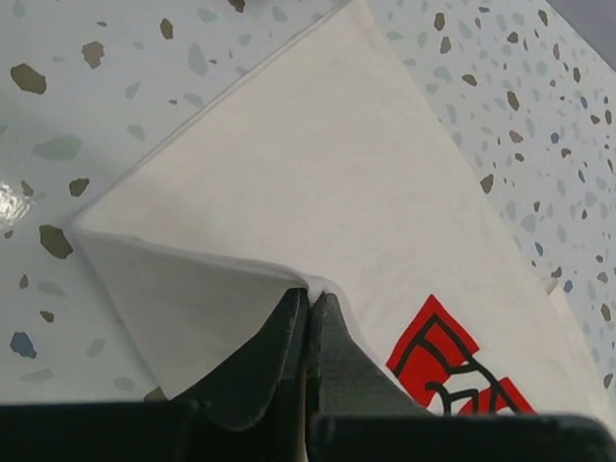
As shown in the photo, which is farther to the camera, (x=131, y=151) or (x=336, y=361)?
(x=131, y=151)

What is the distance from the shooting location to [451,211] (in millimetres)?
436

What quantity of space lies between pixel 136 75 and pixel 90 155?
5.9 centimetres

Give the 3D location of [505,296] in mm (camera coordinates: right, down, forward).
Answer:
(181, 60, 458)

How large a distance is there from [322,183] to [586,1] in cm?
43.3

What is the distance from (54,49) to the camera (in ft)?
0.97

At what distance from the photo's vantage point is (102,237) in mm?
295

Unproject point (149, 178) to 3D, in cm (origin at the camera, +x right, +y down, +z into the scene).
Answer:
(-9.6, -3.2, 31.5)

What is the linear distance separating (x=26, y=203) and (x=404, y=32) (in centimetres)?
32.2

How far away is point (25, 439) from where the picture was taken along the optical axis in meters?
0.03

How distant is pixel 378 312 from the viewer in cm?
38.6

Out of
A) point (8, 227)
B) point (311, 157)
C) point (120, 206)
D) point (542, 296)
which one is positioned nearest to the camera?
point (8, 227)

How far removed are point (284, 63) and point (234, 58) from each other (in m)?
0.04

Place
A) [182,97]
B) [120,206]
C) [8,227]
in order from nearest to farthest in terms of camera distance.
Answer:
1. [8,227]
2. [120,206]
3. [182,97]

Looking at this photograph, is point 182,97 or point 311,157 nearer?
point 182,97

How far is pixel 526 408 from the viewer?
17.86 inches

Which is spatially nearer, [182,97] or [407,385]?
[182,97]

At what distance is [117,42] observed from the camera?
1.031 ft

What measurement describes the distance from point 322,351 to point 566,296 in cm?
48.5

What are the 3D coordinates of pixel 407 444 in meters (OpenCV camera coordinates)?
(0.006, 0.013, 0.032)

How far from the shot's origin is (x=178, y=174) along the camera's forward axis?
32.4 centimetres

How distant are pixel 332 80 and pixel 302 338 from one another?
31.5 cm

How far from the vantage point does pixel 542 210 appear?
499 millimetres
